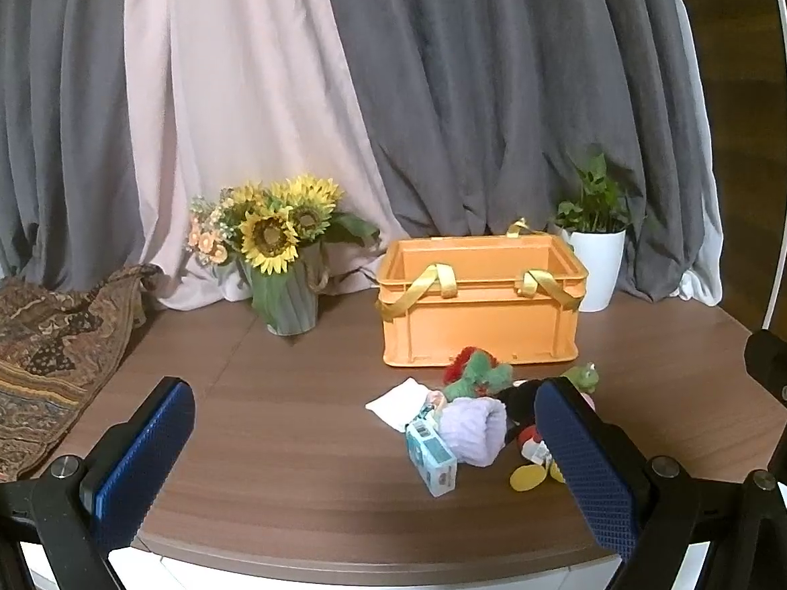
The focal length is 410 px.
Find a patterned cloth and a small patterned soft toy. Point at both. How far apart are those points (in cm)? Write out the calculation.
Patterned cloth: pixel (31, 356), depth ~ 59.6 cm
Small patterned soft toy: pixel (475, 374), depth ~ 47.2 cm
Offset across the image ~ 78.5 cm
Depth offset = 59.6 - 47.2 = 12.4 cm
Straight-line distance = sqrt(offset across the image**2 + depth offset**2) = sqrt(78.5**2 + 12.4**2) = 79.5 cm
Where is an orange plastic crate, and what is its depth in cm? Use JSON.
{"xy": [531, 328], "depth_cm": 53.9}
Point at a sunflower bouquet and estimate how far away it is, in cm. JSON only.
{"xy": [270, 228], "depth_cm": 59.4}
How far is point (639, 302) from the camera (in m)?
0.671
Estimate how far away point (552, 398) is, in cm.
9.7
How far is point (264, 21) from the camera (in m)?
0.662
